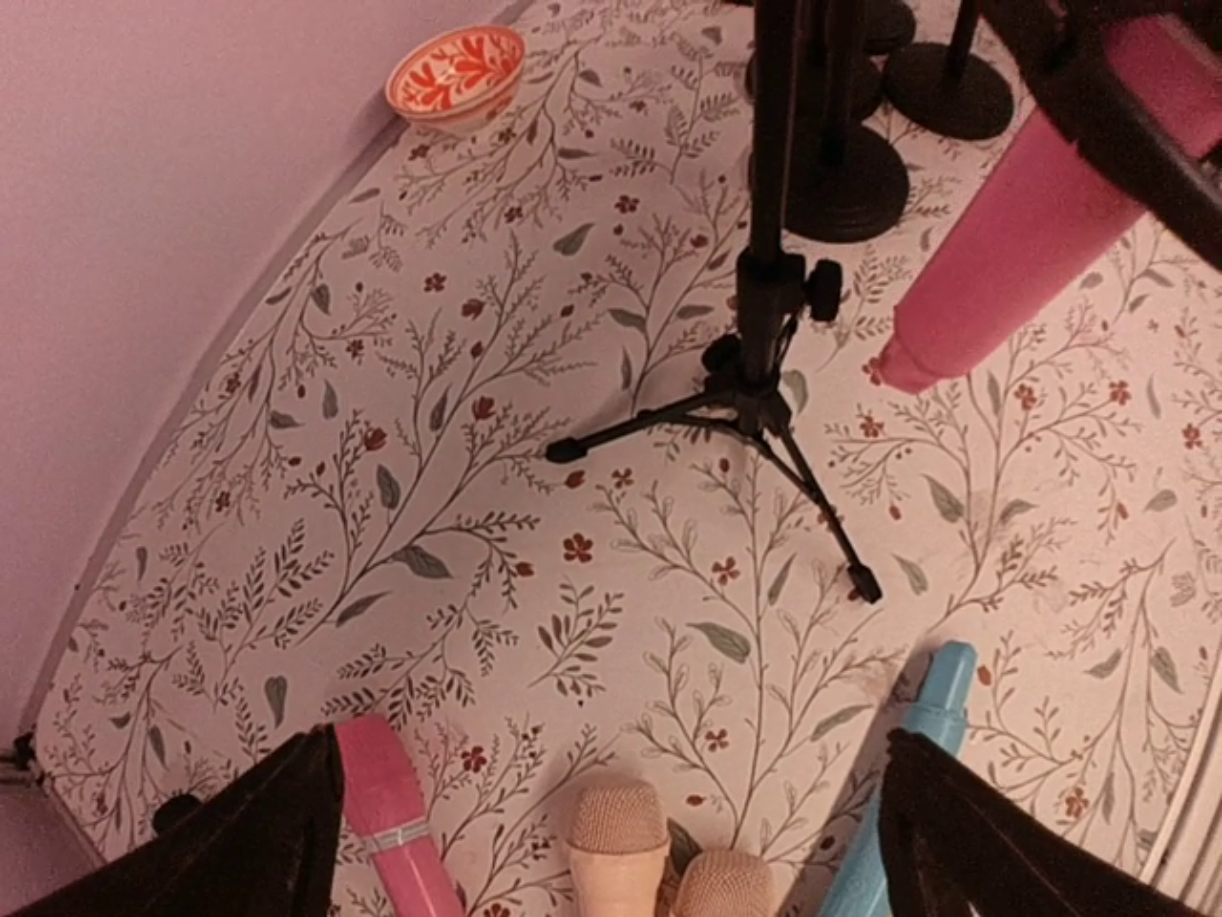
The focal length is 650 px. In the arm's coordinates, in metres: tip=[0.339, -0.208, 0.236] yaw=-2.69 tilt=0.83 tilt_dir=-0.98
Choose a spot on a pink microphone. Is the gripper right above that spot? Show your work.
Pink microphone: at (384, 803)
Spot straight below the gripper: (677, 722)
Gap right in the image ≈ -0.140 m
Gap up in the image ≈ -0.046 m
Image right, in the arm's axes = (cos(yaw), sin(yaw)) = (cos(-2.69), sin(-2.69)) = (-0.900, -0.436)
Image up, in the arm's axes = (-sin(yaw), cos(yaw)) = (0.436, -0.900)
Move = gap right * image right + gap up * image up = -0.140 * (-0.900, -0.436) + (-0.046) * (0.436, -0.900) = (0.106, 0.102) m
Target = tip + move = (0.339, -0.208) + (0.106, 0.102) = (0.445, -0.106) m
Length of the move = sqrt(0.106^2 + 0.102^2) = 0.147 m
Lined up (within 0.02 m)? 0.147 >= 0.02, so no
